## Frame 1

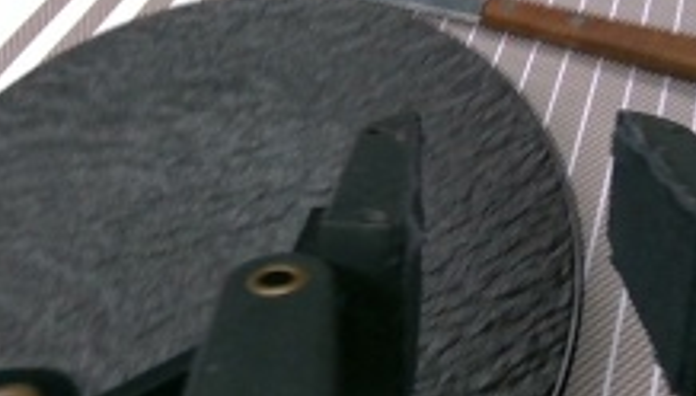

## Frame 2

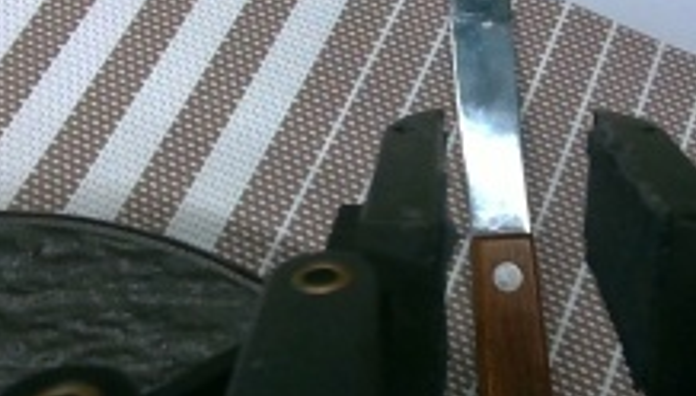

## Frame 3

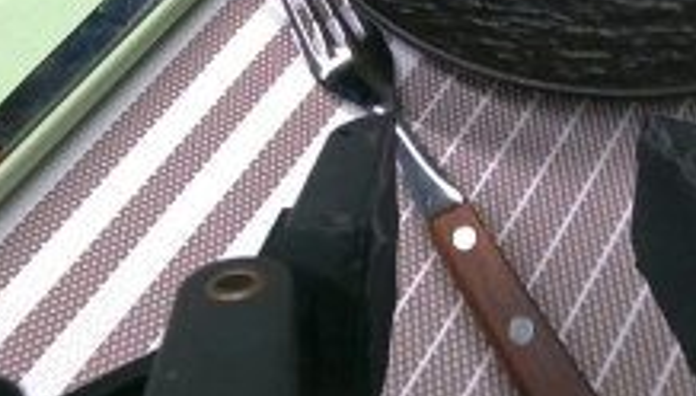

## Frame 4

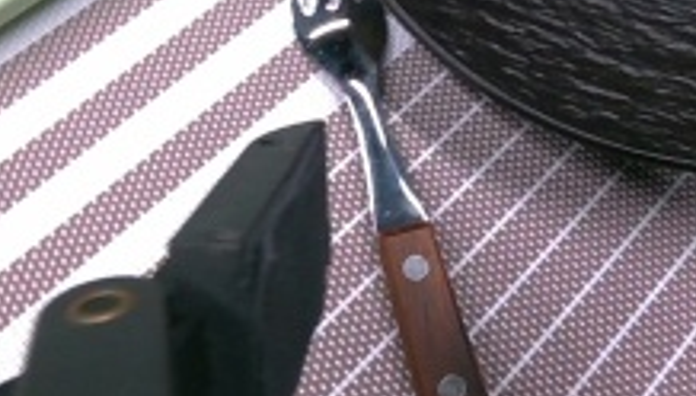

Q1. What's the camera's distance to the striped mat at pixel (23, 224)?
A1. Approx. 17.5 cm

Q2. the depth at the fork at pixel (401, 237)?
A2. Approx. 15.9 cm

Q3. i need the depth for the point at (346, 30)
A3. Approx. 18.3 cm

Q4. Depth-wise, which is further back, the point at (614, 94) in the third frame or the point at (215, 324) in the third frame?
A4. The point at (614, 94) in the third frame

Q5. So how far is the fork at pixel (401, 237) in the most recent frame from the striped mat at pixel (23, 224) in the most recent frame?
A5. Approx. 8.8 cm

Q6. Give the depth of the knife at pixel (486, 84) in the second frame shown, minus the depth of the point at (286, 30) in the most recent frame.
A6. -2.6 cm

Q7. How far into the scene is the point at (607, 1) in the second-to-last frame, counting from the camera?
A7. Approx. 19.1 cm

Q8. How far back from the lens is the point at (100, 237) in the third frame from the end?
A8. Approx. 13.7 cm

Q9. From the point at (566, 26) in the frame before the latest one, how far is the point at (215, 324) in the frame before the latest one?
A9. Approx. 15.1 cm

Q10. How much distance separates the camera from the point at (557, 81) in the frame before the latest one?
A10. Approx. 17.2 cm

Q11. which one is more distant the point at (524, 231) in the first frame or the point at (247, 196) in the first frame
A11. The point at (247, 196) in the first frame

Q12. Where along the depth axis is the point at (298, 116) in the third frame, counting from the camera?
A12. Approx. 20.8 cm

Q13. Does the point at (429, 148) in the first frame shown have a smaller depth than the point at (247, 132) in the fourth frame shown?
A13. No

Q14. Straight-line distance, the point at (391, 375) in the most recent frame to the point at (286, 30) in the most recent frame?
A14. Approx. 9.2 cm

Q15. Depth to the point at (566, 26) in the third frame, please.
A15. Approx. 18.7 cm

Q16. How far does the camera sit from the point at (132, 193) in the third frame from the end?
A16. Approx. 16.5 cm

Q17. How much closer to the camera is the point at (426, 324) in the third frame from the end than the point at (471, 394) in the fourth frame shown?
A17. 7.4 cm

